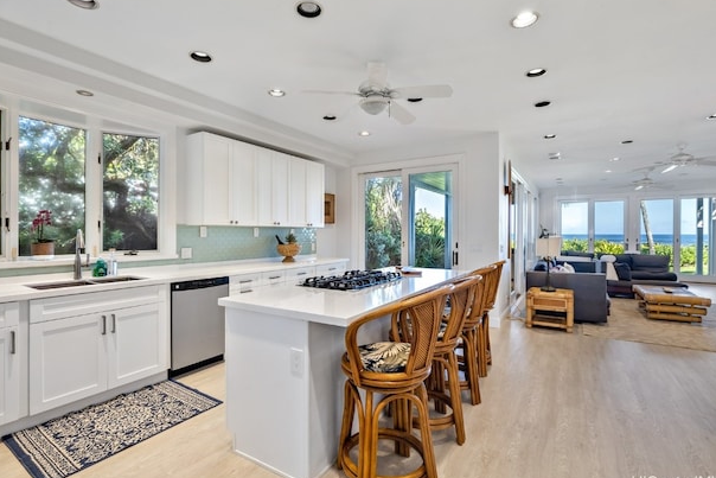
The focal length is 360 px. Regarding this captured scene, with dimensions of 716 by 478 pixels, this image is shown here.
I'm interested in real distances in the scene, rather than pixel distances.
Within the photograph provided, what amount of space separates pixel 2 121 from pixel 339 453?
346cm

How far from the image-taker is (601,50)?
2.63 meters

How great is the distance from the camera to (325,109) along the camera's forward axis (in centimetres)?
386

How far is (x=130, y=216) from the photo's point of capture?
357cm

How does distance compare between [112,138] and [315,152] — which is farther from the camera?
[315,152]

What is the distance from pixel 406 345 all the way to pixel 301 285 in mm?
867

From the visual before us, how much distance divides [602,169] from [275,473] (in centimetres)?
829

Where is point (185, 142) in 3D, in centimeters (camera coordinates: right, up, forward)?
(-188, 104, 385)

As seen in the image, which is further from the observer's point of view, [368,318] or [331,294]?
[331,294]

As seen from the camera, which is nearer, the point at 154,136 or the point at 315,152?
the point at 154,136

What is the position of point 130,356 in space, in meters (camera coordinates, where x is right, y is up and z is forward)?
(-1.76, -0.91, 2.75)

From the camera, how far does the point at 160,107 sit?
10.8 ft

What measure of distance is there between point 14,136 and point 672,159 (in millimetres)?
7737

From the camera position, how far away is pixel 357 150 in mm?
5737

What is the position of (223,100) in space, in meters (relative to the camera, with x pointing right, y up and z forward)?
(-1.36, 1.39, 3.57)

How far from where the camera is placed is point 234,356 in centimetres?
201

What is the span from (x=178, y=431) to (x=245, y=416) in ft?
2.11

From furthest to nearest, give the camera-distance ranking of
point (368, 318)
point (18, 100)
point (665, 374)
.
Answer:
point (665, 374) > point (18, 100) > point (368, 318)

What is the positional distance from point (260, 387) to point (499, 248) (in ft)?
12.2

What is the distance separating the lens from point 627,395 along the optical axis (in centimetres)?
283

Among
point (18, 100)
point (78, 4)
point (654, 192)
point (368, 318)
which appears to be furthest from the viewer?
point (654, 192)

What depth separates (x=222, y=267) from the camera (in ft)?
12.8

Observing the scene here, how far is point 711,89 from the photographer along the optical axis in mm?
3350
